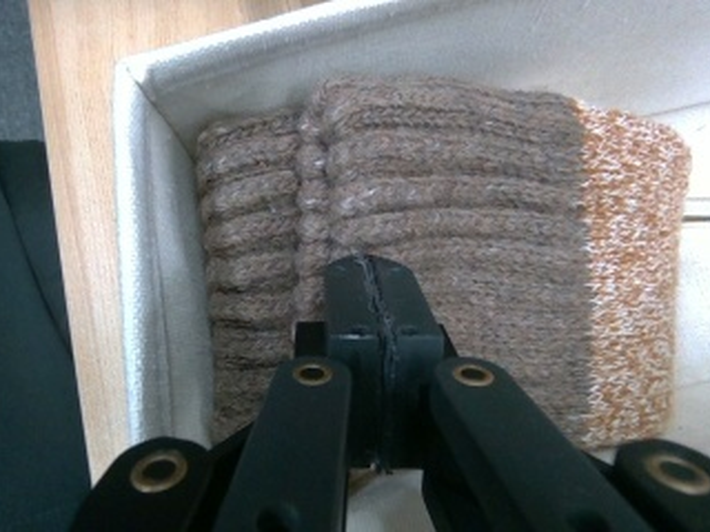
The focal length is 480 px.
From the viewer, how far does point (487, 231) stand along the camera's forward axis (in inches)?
5.24

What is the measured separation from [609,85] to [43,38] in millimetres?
224

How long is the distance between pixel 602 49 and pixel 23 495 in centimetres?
28.3

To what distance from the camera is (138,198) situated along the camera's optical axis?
8.6 centimetres

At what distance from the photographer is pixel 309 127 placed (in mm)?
110

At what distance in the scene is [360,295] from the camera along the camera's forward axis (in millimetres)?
94

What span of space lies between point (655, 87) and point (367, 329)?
149mm

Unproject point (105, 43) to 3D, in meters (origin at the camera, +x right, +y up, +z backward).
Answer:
(-0.107, 0.096, -0.199)

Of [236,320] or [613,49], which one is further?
[613,49]

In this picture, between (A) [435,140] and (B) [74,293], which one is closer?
(A) [435,140]

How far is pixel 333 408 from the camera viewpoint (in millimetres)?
65

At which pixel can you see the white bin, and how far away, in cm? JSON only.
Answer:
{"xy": [140, 222], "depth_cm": 8.6}

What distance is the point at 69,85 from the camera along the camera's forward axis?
0.19 metres

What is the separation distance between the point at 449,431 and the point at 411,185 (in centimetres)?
6.9

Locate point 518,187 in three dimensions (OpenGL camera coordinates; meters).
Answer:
(0.045, 0.022, -0.137)

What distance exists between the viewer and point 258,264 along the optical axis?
0.382ft

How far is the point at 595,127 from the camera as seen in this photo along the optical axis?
0.15 m

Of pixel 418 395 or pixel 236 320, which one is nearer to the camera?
pixel 418 395
